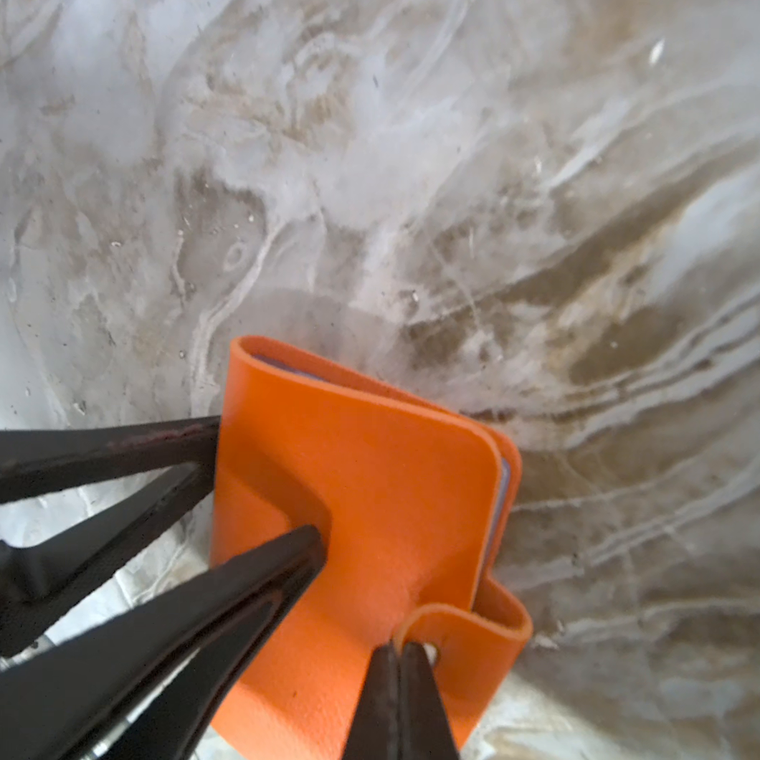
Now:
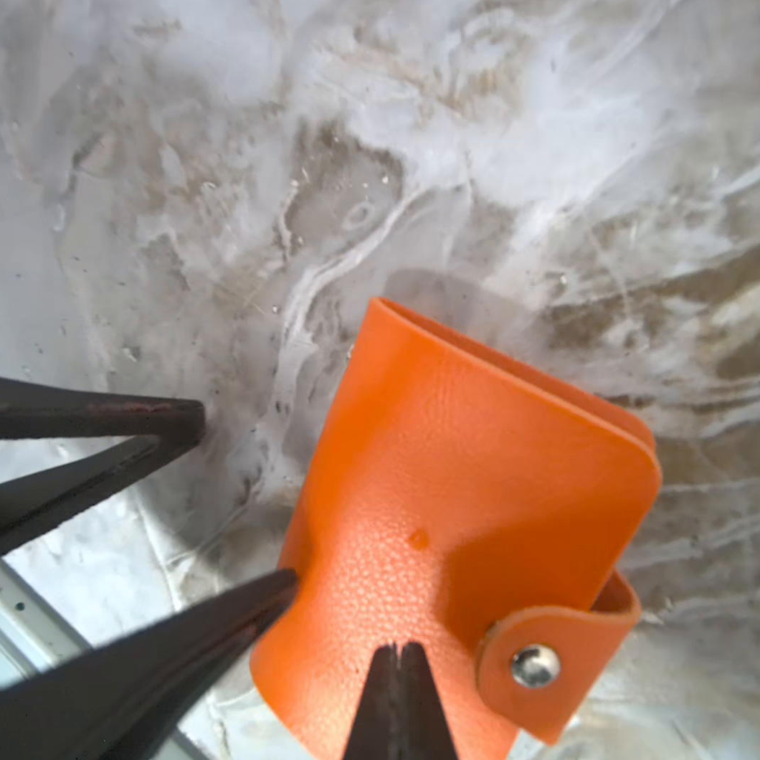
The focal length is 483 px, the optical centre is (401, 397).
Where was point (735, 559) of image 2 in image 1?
[618, 576]
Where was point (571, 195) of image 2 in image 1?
[410, 210]
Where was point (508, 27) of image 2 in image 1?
[332, 50]
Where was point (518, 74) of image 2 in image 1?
[347, 96]
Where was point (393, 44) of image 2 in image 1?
[239, 85]
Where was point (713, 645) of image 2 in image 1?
[609, 670]
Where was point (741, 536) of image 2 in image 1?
[619, 551]
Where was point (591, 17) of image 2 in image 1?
[402, 26]
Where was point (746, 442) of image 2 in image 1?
[610, 450]
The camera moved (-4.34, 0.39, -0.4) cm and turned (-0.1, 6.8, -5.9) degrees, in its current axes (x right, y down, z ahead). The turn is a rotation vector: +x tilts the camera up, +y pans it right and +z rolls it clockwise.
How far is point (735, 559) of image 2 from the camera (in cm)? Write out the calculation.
In image 1: (618, 576)
Lens distortion: small, but non-square pixels can throw off triangulation
Depth ≈ 10.2 cm
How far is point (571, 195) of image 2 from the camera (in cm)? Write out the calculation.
In image 1: (410, 210)
Lens distortion: small, but non-square pixels can throw off triangulation
Depth ≈ 10.5 cm
